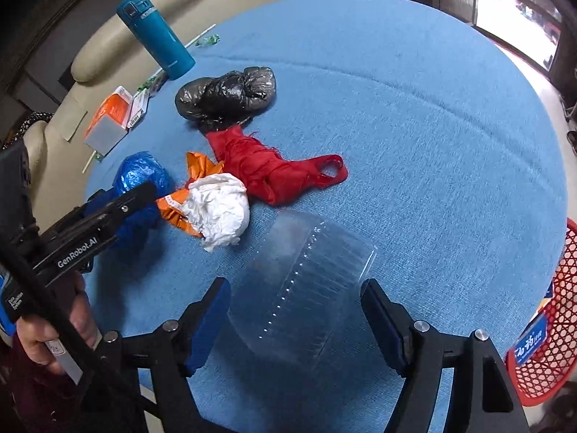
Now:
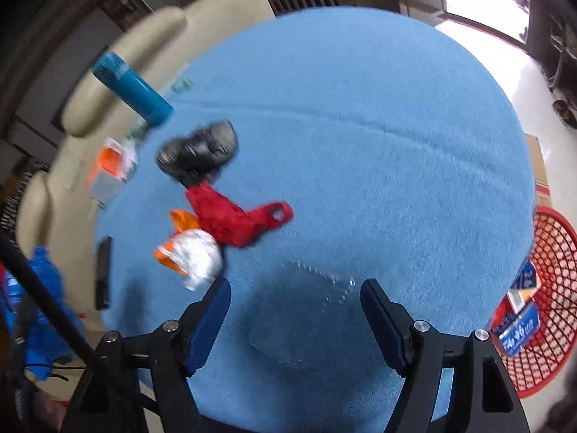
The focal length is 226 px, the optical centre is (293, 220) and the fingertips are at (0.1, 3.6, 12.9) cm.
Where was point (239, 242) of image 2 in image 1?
[278, 197]
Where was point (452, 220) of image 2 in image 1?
[510, 208]
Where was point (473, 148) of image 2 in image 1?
[522, 145]
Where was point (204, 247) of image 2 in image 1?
[233, 196]
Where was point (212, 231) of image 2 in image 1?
[244, 178]
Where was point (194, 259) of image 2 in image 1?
[217, 210]
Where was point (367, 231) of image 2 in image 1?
[432, 205]
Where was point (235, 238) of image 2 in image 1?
[274, 190]
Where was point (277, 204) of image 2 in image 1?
[331, 158]
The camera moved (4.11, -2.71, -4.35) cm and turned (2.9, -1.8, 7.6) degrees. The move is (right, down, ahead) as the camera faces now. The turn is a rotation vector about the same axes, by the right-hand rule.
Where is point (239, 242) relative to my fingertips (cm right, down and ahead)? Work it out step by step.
In image 1: (278, 197)
Lens distortion: small
With the camera's turn undone = (278, 197) rotated by (-2.9, 1.8, -7.6) degrees = (283, 210)
Shift in x = 283 - 239 = 44 px
Pixels from centre = 283 - 293 = -10 px
Depth = (focal length × move right - pixels from centre × move ahead) / shift = (226 × 4.11 - (-10) × (-4.35)) / 44 = (928.86 - 43.5) / 44 = 885.36 / 44 = 20.1 cm
Right of the camera ≈ -5.0 cm
Down from the camera ≈ 2.0 cm
From the fingertips = (right, down, depth) - fingertips = (-5.0, 2.0, 20.1) - (0.1, 3.6, 12.9) = (-5.1, -1.6, 7.2) cm
Is that point where the fingertips would close? no
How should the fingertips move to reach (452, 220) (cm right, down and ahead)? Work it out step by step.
In image 1: (510, 208)
Lens distortion: too large to triangulate
Depth ≈ 15.6 cm
Right of the camera ≈ 13.4 cm
Down from the camera ≈ 0.0 cm
From the fingertips = (right, down, depth) - fingertips = (13.4, 0.0, 15.6) - (0.1, 3.6, 12.9) = (13.3, -3.6, 2.7) cm
Is that point where the fingertips would close? no
